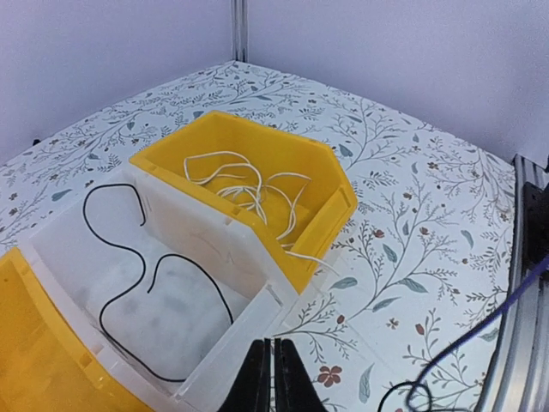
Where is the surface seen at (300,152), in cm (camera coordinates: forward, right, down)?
(27.0, 2.7, -4.7)

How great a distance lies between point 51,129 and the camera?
454 millimetres

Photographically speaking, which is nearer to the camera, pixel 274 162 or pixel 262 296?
pixel 262 296

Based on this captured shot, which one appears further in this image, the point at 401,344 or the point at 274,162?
the point at 274,162

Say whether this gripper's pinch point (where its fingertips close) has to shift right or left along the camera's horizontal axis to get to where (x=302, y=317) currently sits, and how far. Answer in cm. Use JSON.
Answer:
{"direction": "right", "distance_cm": 2.4}

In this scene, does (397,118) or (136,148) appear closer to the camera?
(136,148)

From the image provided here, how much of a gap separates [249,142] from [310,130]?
168 millimetres

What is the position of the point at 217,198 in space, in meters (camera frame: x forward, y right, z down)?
(0.201, -0.038, -0.002)

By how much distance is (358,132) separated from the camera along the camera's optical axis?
438 mm

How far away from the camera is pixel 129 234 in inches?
10.17

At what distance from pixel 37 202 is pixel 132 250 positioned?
7.63 inches

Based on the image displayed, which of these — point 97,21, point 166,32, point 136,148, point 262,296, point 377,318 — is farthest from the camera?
point 166,32

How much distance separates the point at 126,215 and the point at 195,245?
78mm

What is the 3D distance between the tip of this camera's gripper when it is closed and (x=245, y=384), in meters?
0.030

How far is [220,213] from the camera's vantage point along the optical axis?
19.2 centimetres

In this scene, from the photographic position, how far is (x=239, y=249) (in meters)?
0.189

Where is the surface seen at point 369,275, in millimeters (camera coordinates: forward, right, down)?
(250, 88, 66)

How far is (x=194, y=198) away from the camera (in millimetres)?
202

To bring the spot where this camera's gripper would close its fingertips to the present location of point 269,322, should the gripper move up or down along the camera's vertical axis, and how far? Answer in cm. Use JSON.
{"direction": "down", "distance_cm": 2.8}

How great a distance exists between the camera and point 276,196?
31.4 cm

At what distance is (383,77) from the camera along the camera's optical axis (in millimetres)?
547

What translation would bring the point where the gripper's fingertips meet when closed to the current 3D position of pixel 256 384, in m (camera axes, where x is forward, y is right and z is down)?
(-0.028, -0.004, -0.005)

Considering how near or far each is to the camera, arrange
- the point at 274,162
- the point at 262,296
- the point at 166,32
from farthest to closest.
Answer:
1. the point at 166,32
2. the point at 274,162
3. the point at 262,296

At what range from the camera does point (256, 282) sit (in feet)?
0.667

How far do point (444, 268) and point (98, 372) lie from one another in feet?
0.969

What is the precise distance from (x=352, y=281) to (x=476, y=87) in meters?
0.462

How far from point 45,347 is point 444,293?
0.359 m
